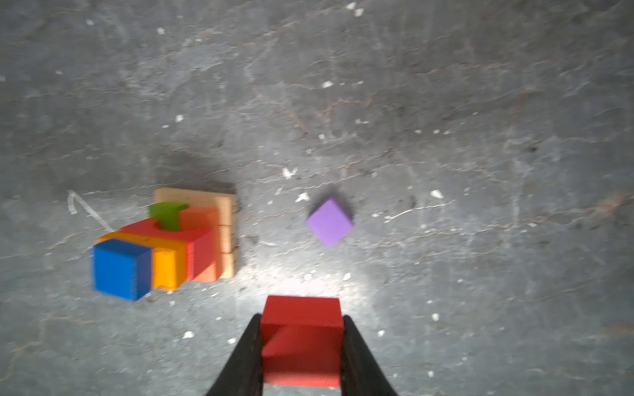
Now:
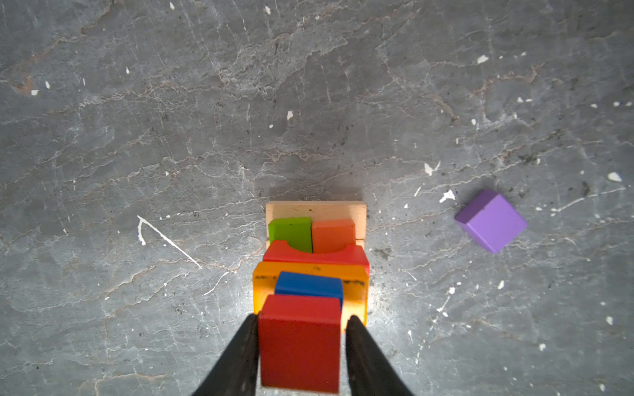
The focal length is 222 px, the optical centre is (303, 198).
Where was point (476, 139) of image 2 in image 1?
[324, 151]
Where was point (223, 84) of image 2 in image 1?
[128, 89]
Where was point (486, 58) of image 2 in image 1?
[330, 84]
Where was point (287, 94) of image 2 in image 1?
[177, 101]
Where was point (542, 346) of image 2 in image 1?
[381, 332]
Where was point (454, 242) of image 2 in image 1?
[308, 236]
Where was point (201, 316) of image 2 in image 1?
hidden
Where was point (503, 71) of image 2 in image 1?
[344, 96]
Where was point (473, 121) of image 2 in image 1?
[321, 136]
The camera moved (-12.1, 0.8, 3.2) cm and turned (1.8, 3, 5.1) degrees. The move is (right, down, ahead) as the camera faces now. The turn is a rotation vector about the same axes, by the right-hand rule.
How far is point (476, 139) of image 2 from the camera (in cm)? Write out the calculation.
Same point in image 1: (324, 151)
Lens distortion: small
Without the rotation = (324, 151) rotated by (-1.8, -3, -5.1) degrees = (308, 157)
Shift in x = 308 - 476 = -168 px
Pixels from centre = 308 - 303 = 5 px
Depth = (focal length * move right - pixels from centre * move ahead) / shift = (222 * (-12.1) - 5 * 3.2) / (-168) = (-2686.2 - 16) / (-168) = -2702.2 / (-168) = 16.1 cm
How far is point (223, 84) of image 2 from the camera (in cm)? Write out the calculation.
Same point in image 1: (128, 89)
Lens distortion: small, but non-square pixels can throw off triangulation
Estimated depth ≈ 16.9 cm
